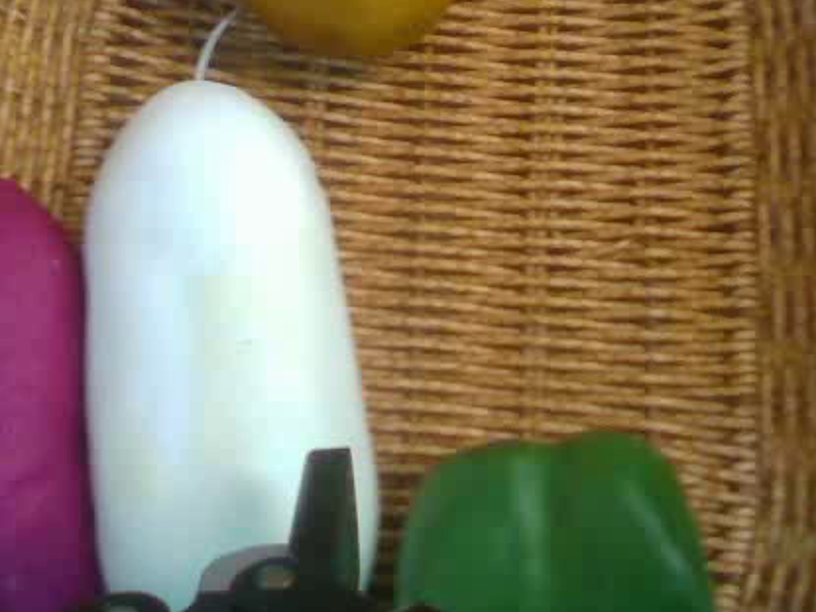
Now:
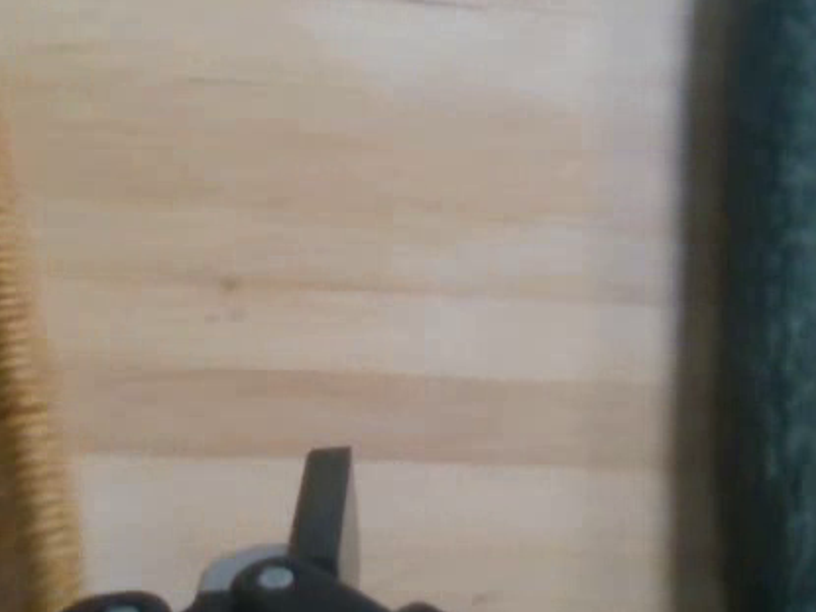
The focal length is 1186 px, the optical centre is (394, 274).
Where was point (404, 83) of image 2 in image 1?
out of view
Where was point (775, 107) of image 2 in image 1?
out of view
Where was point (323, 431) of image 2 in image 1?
out of view
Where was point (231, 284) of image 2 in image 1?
out of view
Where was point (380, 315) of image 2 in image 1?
out of view
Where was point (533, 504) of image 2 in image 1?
out of view
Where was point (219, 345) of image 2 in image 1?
out of view
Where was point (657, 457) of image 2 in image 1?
out of view
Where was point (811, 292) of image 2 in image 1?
out of view
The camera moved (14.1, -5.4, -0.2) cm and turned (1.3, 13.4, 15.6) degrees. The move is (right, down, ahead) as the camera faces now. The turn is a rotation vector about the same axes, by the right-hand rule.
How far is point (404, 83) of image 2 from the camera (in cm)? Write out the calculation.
Match in image 1: out of view, so can't triangulate
Depth ≈ 36.3 cm
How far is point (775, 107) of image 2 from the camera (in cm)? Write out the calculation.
Match in image 1: out of view, so can't triangulate
Depth ≈ 34.3 cm
